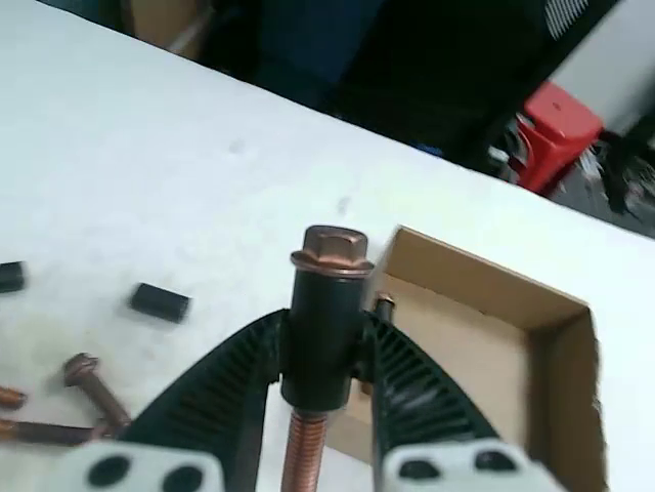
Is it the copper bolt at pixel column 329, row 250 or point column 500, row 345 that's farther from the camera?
point column 500, row 345
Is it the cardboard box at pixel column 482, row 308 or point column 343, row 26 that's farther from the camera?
point column 343, row 26
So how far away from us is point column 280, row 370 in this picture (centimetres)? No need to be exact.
12 cm
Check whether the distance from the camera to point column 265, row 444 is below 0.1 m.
nope
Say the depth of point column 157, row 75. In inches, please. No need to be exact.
18 in
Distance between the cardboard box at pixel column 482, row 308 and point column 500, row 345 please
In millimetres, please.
31 mm
